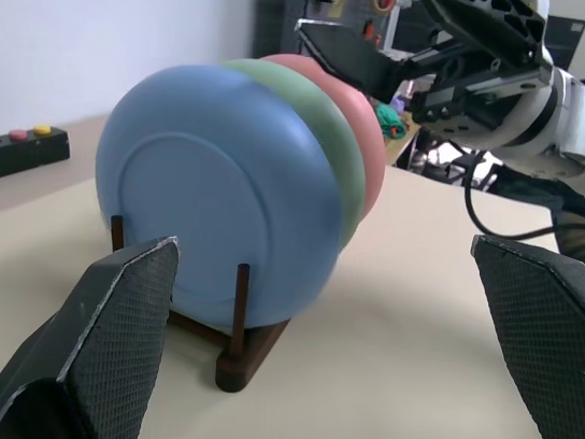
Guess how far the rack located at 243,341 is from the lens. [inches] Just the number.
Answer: 12.0
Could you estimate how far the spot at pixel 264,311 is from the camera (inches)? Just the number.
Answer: 11.3
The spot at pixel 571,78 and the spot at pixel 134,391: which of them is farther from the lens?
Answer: spot at pixel 571,78
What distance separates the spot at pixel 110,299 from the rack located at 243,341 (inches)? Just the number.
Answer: 9.8
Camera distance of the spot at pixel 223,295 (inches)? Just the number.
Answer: 11.5
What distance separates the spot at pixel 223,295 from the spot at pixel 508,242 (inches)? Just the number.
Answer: 9.0
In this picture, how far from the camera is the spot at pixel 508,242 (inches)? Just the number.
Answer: 3.6
